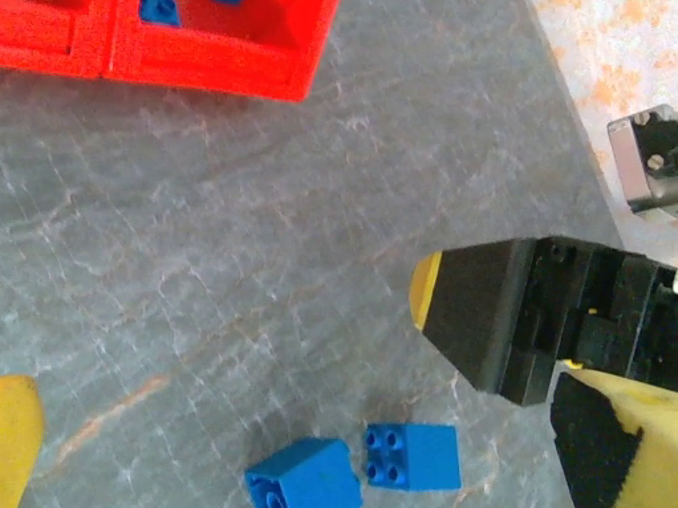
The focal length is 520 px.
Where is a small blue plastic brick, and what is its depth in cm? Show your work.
Pixel: (307, 483)
Edge pixels: (254, 501), (352, 471)
Size in the image = √((352 - 254)² + (501 - 471)²) = 102 px
Actual size ≈ 4.8 cm
Distance = focal length · actual size / size in the image = 520 · 4.8 / 102 = 24.5 cm
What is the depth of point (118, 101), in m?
0.276
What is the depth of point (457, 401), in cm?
34.2
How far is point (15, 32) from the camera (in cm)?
21.6
